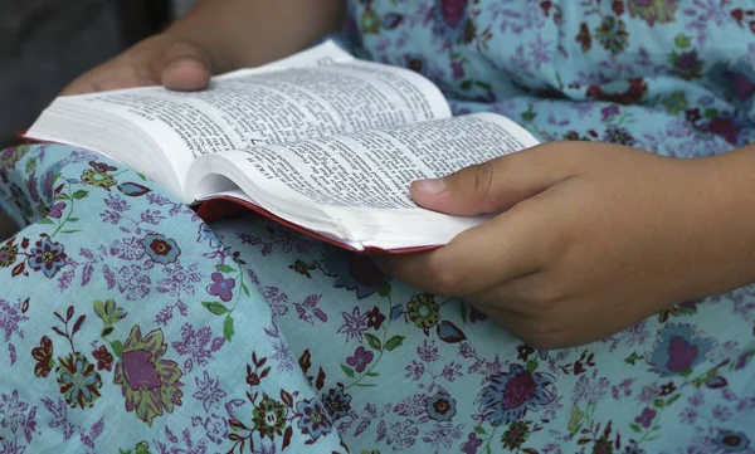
Input: What's the overall length of the open book @ (298, 143), in centimeters?
Output: It's about 19.0 cm long.
Input: how far away is the open book @ (298, 143) from the camera in this shot
Measure in centimeters.
Output: The camera is 53.1 cm from the open book @ (298, 143).
